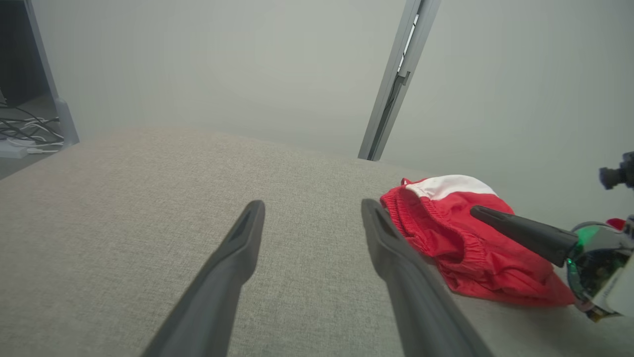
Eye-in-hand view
What depth does the camera see the point at column 439, row 239 at, in mm? Roughly is fine. Return JSON. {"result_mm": 230}
Which of the point at column 246, row 109 and the garment near column 446, row 223 is the camera farther from? Return JSON. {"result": "point at column 246, row 109"}
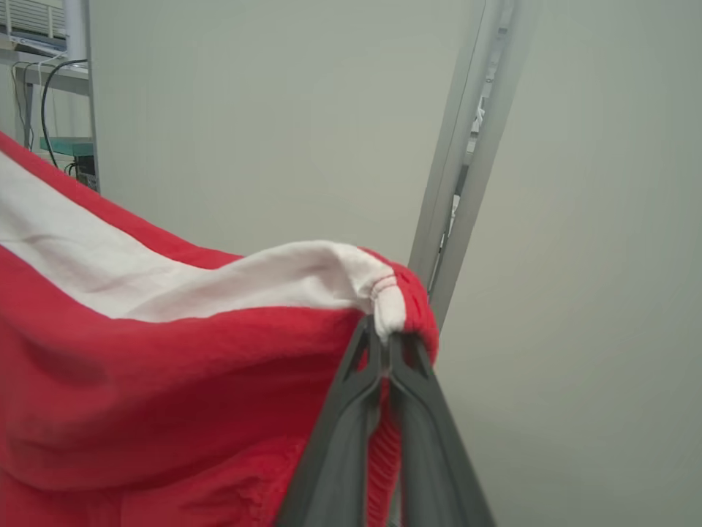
What depth does the camera see the point at column 540, row 302 at, in mm? Roughly is fine. Return JSON. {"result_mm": 422}
Which of the point at column 367, row 113 and the point at column 695, row 446 is the camera farther from? Return JSON. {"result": "point at column 367, row 113"}
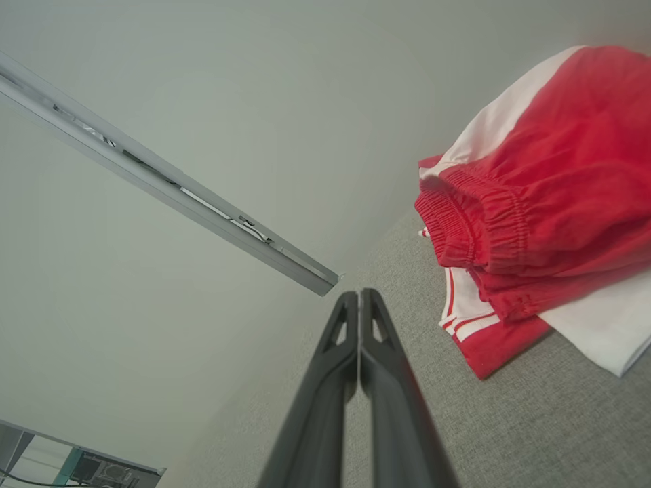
What depth does the camera see the garment near column 587, row 189 at, in mm? Roughly is fine. Return JSON. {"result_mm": 150}
Which of the point at column 82, row 461 and the point at column 529, row 293 is the camera farther from? Return JSON. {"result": "point at column 82, row 461"}
